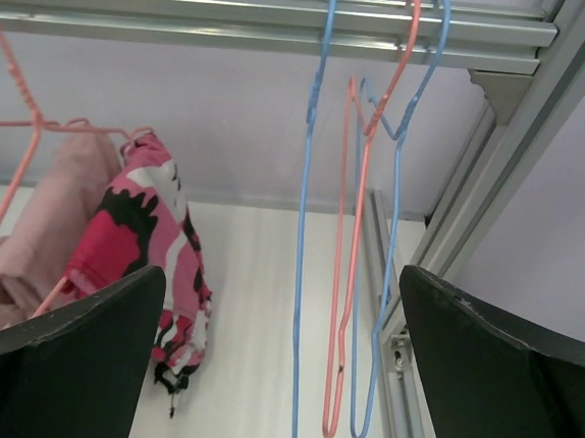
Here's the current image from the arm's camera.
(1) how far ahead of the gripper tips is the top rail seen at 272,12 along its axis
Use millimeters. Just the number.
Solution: 166
